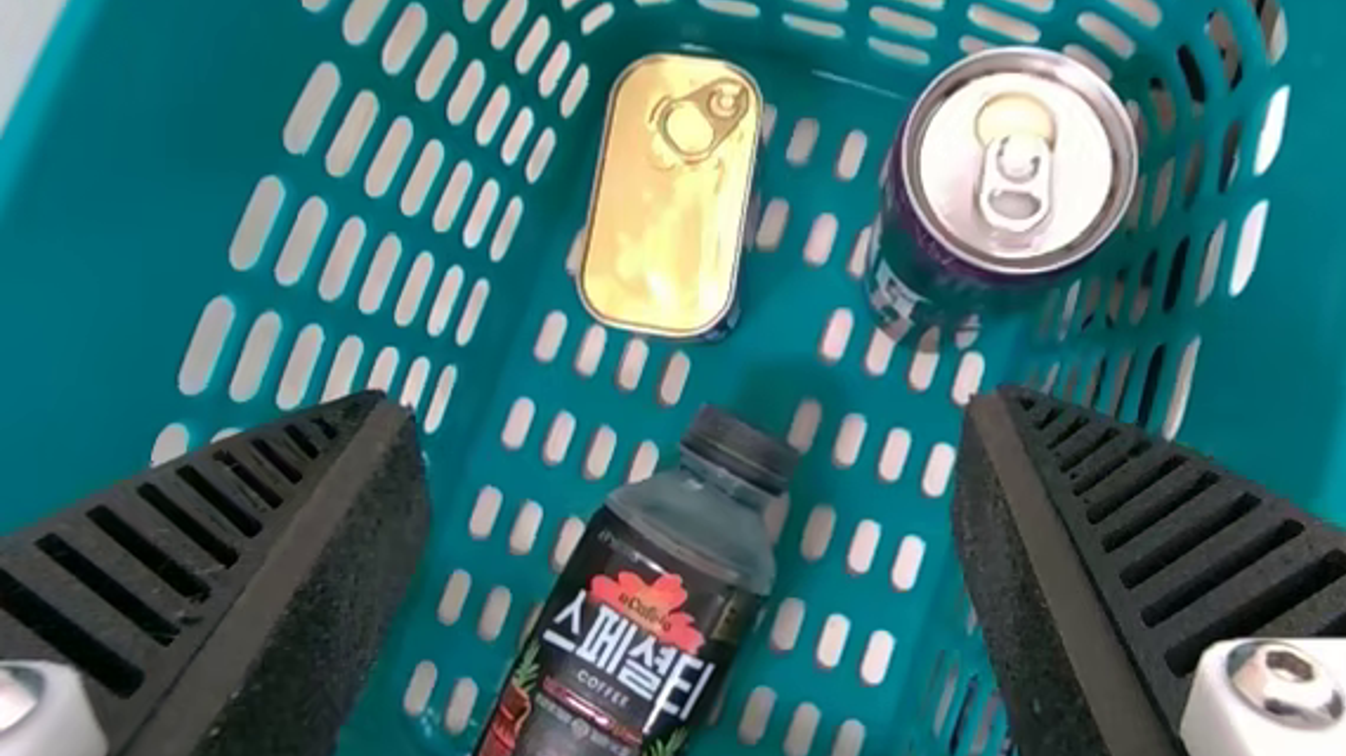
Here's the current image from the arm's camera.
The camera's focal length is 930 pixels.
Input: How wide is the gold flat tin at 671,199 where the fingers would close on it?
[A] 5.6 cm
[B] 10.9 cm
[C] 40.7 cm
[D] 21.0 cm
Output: [A] 5.6 cm
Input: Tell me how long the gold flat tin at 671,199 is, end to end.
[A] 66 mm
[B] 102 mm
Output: [B] 102 mm
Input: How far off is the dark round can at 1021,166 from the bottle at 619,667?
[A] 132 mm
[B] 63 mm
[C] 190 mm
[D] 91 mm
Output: [C] 190 mm
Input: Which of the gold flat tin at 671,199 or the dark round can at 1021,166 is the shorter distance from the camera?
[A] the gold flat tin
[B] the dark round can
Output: [B] the dark round can
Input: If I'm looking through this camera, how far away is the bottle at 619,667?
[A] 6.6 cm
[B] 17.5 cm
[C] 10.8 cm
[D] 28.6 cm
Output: [D] 28.6 cm
